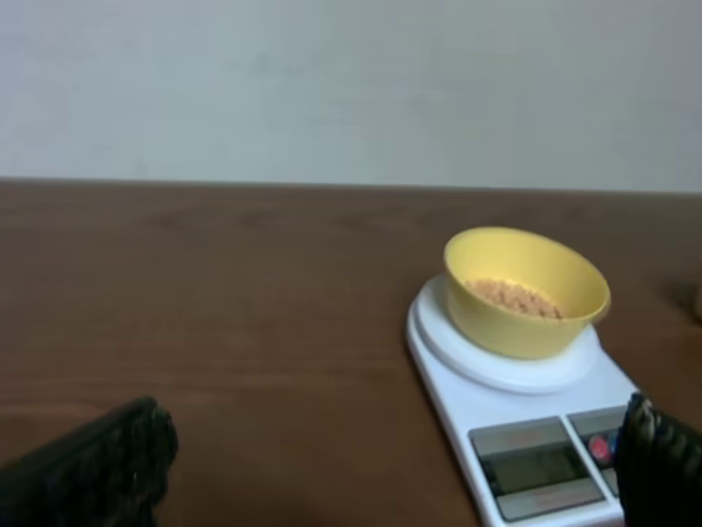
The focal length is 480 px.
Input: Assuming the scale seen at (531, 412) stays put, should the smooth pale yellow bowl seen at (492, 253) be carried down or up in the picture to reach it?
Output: down
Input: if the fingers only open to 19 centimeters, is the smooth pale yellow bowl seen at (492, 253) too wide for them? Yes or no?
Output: no
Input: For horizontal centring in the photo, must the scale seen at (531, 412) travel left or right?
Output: left
